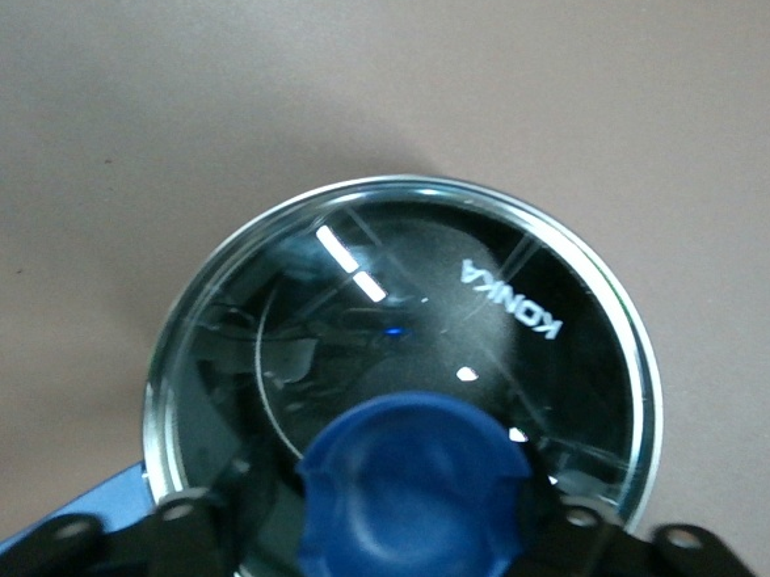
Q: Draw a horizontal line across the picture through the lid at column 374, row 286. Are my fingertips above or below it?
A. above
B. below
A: B. below
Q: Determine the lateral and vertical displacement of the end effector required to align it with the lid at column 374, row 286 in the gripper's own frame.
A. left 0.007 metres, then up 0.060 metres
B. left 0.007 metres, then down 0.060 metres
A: A. left 0.007 metres, then up 0.060 metres
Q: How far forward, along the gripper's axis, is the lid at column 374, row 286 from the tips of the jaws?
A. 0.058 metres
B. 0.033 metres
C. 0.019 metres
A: C. 0.019 metres
